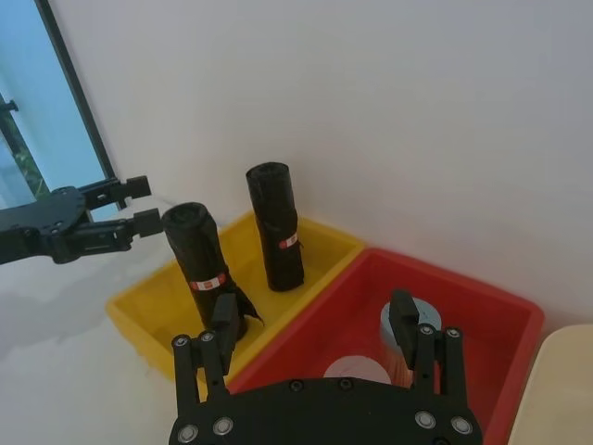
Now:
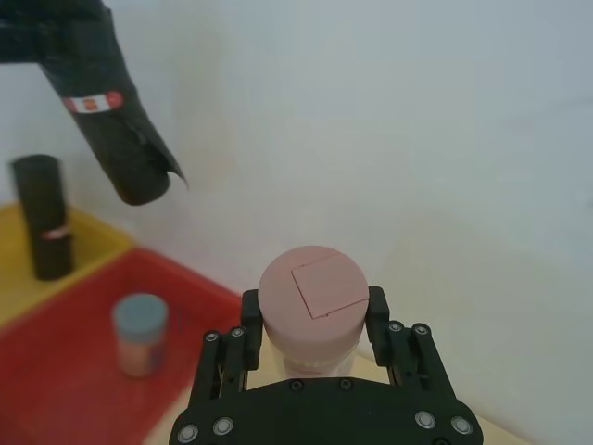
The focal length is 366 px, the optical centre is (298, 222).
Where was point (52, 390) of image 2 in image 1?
hidden
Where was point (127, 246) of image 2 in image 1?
[361, 247]
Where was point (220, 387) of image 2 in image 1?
on the gripper
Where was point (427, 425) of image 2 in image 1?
on the gripper
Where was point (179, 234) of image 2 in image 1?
[413, 225]
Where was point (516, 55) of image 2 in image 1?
out of view
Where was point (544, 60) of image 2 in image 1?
out of view
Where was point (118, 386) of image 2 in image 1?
hidden
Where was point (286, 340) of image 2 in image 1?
moved
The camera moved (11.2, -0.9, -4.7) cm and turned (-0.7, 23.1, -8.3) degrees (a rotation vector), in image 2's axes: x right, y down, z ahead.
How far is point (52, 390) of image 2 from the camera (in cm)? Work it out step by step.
Match in image 1: hidden, so can't triangulate
Depth: about 34.9 cm
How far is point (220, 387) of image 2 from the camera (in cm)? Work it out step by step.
Match in image 1: it moves with the camera, so can't triangulate
Depth: about 13.0 cm
